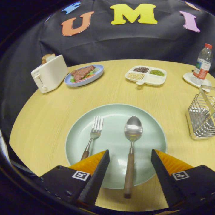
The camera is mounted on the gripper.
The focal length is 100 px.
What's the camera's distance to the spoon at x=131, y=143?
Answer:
170 millimetres
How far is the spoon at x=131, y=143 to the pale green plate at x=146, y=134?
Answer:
37 millimetres
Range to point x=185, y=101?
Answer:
224 millimetres
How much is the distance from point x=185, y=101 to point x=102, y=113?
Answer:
252 millimetres
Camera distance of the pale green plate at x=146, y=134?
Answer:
178 millimetres
